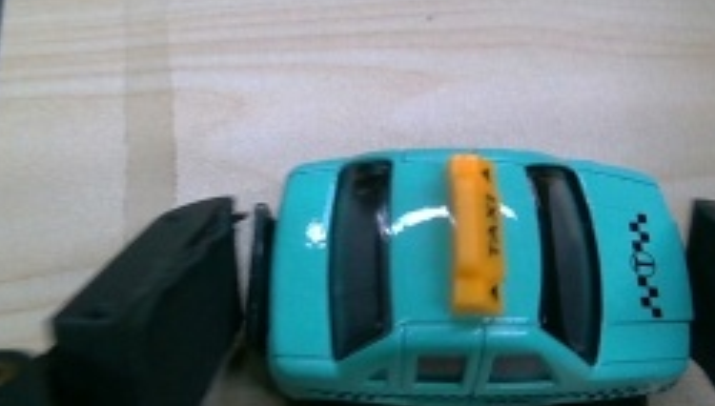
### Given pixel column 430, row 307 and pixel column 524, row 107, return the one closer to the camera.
Pixel column 430, row 307

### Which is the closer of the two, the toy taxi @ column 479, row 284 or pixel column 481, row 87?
The toy taxi @ column 479, row 284

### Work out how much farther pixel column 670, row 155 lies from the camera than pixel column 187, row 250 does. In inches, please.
Around 1.5 in

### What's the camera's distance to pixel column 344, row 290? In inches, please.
Around 3.1 in

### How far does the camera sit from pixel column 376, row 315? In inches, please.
Around 3.0 in

